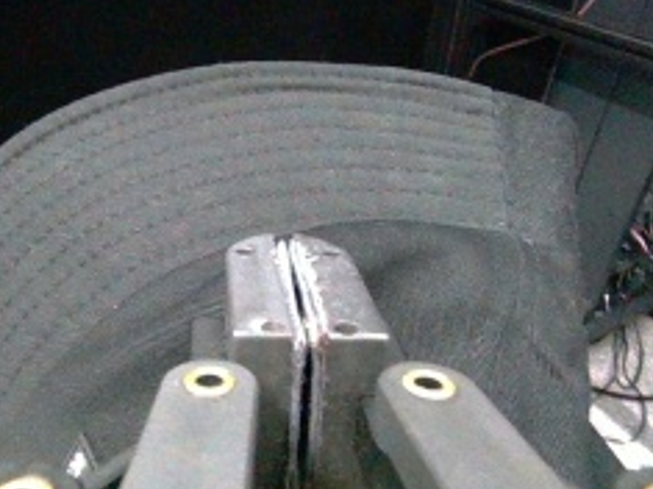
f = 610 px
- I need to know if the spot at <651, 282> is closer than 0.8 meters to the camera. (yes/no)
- no
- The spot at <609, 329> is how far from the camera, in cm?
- 155.4 centimeters
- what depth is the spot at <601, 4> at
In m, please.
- 1.219 meters
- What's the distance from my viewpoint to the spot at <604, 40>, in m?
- 1.157 meters
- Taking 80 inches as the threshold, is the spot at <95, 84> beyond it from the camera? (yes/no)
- no
